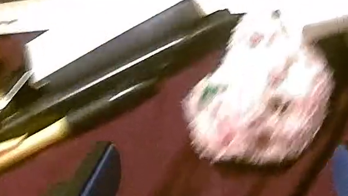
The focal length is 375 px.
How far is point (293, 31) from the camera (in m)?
0.137
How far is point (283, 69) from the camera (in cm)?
13.2
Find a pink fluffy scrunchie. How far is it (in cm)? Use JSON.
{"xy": [262, 103], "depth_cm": 13.1}
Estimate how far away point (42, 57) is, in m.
0.176
